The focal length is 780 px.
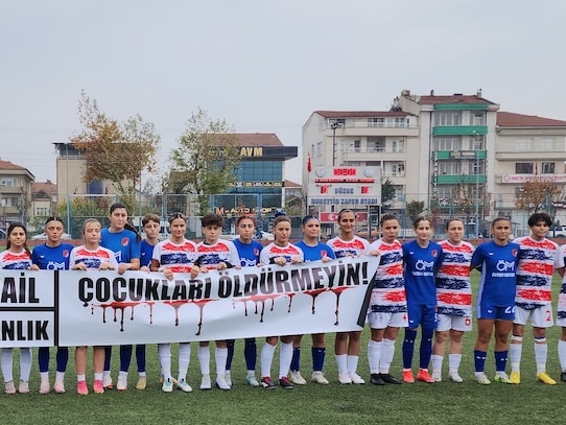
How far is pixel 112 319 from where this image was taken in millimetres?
7419

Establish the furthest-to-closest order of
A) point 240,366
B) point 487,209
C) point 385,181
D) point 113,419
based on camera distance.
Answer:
point 385,181 > point 487,209 > point 240,366 > point 113,419

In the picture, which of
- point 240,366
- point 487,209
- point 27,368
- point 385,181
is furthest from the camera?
point 385,181

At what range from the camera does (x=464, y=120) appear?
6721 centimetres

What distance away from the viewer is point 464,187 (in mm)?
61589

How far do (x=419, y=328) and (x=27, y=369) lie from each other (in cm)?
411

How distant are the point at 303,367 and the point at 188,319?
1.78m

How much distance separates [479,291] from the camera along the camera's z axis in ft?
27.9

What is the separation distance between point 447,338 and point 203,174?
31973 mm

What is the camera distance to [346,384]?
7902 mm

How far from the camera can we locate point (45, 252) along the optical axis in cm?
735

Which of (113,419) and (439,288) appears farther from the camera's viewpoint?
(439,288)

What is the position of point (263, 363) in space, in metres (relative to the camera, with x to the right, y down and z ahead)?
(-0.20, 1.53, 7.84)

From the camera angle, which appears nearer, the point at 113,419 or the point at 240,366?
the point at 113,419

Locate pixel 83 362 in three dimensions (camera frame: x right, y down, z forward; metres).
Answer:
(-1.90, 1.44, 7.16)

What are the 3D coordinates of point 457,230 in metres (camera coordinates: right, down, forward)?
(1.68, 0.20, 8.13)

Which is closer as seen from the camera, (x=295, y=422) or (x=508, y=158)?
(x=295, y=422)

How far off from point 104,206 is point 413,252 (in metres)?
24.9

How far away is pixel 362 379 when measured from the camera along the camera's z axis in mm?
8169

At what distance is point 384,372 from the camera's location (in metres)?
8.03

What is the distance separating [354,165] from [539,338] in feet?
187

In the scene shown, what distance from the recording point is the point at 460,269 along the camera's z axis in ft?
26.9

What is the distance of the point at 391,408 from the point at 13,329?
3.50 metres
